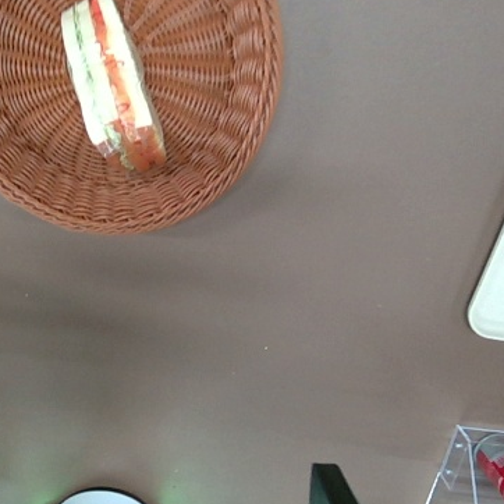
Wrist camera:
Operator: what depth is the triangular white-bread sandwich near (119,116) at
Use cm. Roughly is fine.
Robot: About 40 cm
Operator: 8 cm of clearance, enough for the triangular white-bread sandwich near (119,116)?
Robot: Yes
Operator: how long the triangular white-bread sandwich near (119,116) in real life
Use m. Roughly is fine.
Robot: About 0.14 m
